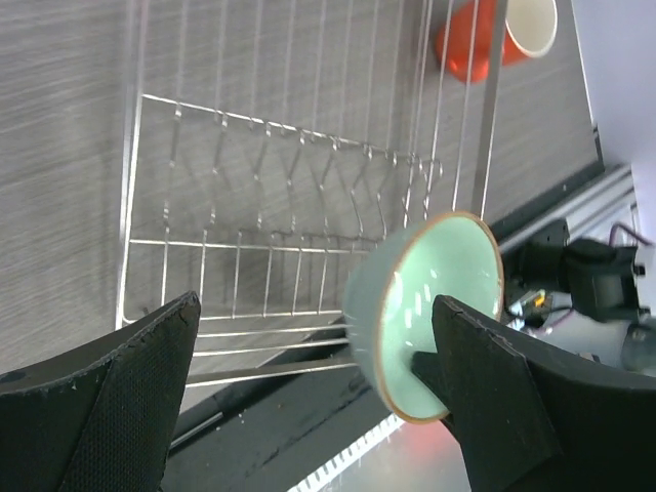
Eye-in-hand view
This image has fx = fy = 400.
1. With pixel columns counted from the left edge, is the smooth orange cup's column minus the centre column positive or negative?
A: negative
B: positive
B
2. If one arm comes in from the left edge of the photo and another from the right, which arm is nearer to the smooth orange cup, left or right?
A: left
B: right
B
3. If you stood beside the camera facing the same way as the lens, which side is the mint-green bowl at 447,255 on, right or left?
A: right
B: left
A
